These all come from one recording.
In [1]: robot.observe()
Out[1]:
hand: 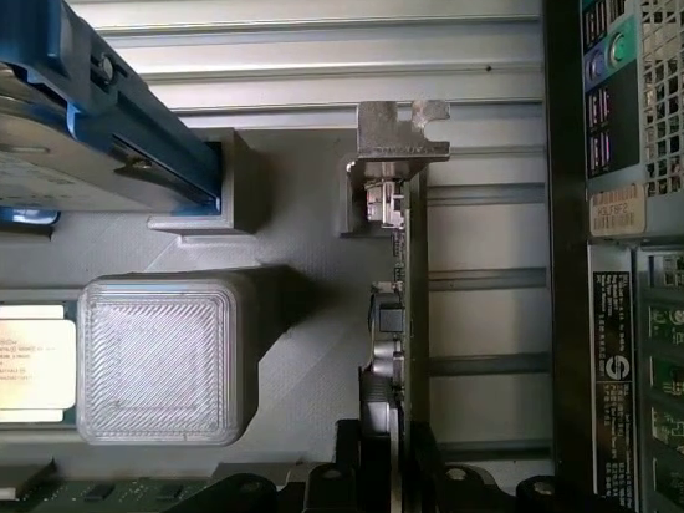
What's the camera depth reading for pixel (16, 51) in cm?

7.0 cm

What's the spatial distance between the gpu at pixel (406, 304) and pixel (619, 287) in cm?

12.0 cm

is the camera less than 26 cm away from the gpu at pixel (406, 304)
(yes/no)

yes

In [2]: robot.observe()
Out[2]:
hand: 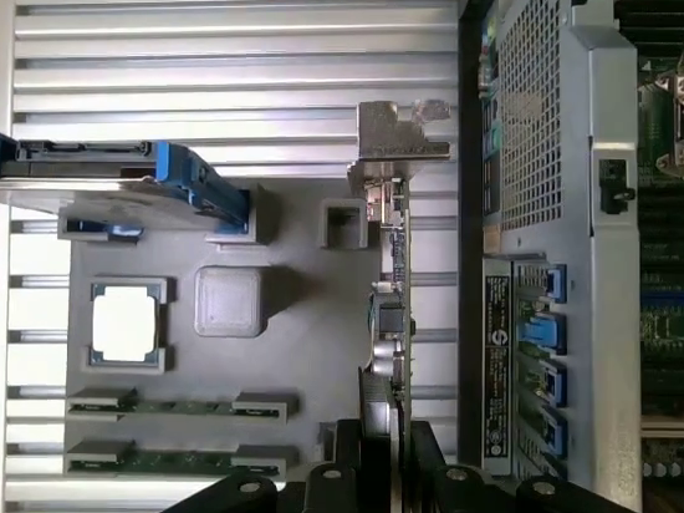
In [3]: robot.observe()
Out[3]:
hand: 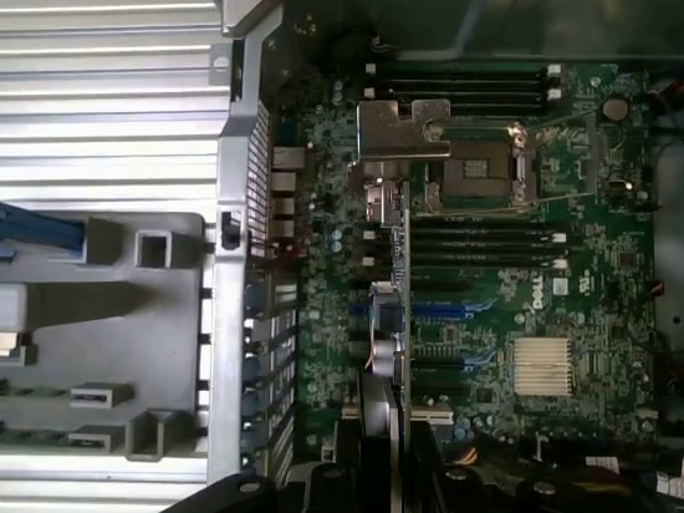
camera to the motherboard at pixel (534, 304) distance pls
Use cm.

39.0 cm

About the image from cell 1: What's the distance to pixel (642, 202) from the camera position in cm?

16.9 cm

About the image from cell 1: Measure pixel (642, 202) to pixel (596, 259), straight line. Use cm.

4.4 cm

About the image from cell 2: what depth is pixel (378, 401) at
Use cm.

13.1 cm

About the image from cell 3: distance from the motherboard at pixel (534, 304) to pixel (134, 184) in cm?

35.9 cm

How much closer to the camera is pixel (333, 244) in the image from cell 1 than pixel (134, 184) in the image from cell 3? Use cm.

21.9 cm

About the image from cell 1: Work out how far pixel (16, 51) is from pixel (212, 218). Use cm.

11.5 cm

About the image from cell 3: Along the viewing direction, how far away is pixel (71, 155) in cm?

44.4 cm

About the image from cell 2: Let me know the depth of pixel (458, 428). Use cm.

32.9 cm

